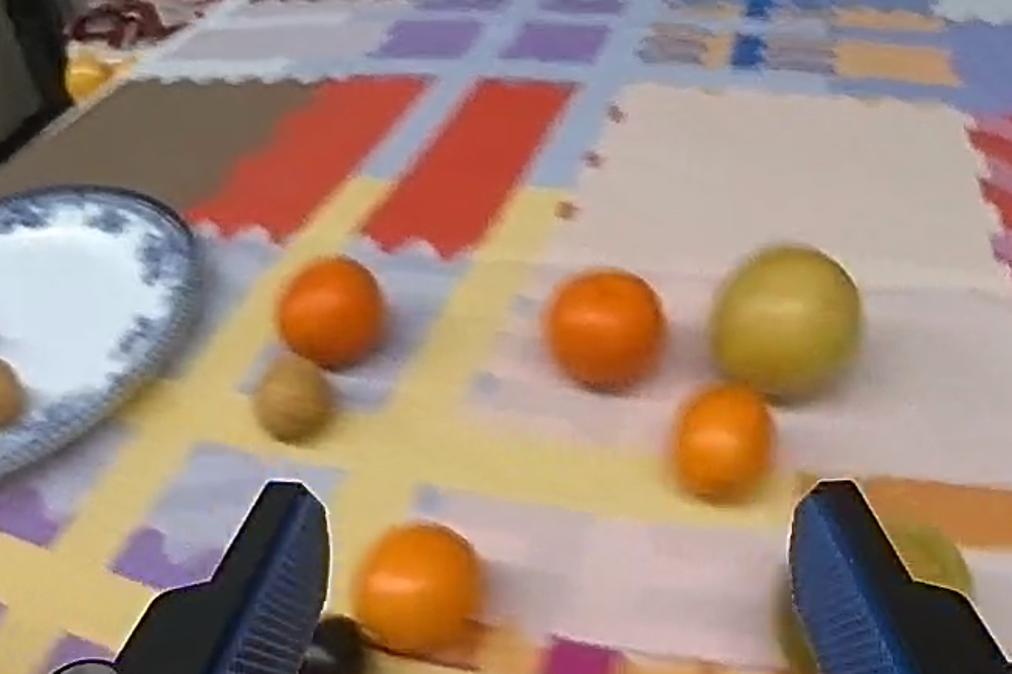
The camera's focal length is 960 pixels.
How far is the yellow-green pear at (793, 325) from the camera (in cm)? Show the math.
Actual size ~ 4.8 cm
Opposite edges: (721, 288), (854, 357)
Size in the image = sqrt((854 - 721)**2 + (357 - 288)**2) = 150 px
Depth = focal length * actual size / size in the image = 960 * 4.8 / 150 = 30.7 cm
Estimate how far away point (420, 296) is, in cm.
37.7
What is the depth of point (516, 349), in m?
0.345
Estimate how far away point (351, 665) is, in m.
0.218
